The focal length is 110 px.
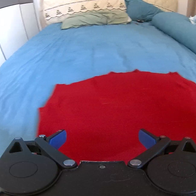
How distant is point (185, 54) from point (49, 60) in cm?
63.6

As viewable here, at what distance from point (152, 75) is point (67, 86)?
0.237 metres

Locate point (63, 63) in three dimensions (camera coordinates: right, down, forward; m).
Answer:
(-0.124, -0.125, 0.374)

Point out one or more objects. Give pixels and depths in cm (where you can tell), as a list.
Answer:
- rolled blue duvet [194, 39]
- blue bed sheet [88, 49]: 43.3 cm
- green pillow [96, 19]: 82.7 cm
- cream patterned pillow [85, 7]
- red garment [118, 108]: 21.8 cm

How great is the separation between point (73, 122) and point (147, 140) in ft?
0.468

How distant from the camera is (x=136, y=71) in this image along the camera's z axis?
30.7cm

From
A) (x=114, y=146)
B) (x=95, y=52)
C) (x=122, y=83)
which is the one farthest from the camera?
(x=95, y=52)

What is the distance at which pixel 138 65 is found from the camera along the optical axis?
0.333 metres

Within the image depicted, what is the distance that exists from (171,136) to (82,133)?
169mm

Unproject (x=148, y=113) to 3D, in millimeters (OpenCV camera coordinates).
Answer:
(100, 31, 206)

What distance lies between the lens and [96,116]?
0.210m

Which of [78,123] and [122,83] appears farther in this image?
[122,83]

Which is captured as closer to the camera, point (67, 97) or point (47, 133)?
point (47, 133)

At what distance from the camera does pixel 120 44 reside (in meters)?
0.459

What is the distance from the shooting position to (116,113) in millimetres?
211

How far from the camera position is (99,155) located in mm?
163

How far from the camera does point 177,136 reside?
16.4 cm

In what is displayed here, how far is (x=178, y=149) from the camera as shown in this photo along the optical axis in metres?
0.061
